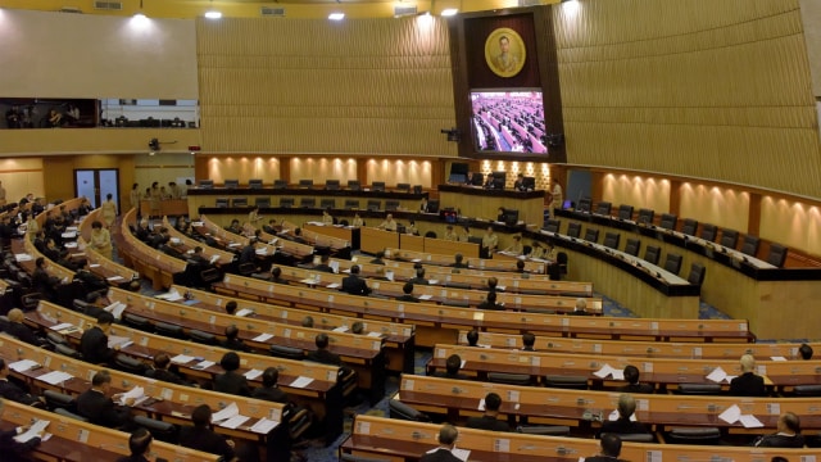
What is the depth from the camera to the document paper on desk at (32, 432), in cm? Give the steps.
Edge pixels: (14, 439), (50, 421)
Physical size parallel to the image plane: about 37.5 cm
Size in the image = sqrt((50 - 14)^2 + (439 - 421)^2) = 40 px
Focal length: about 700 px
Distance = focal length * physical size / size in the image = 700 * 37.5 / 40 = 656.2 cm
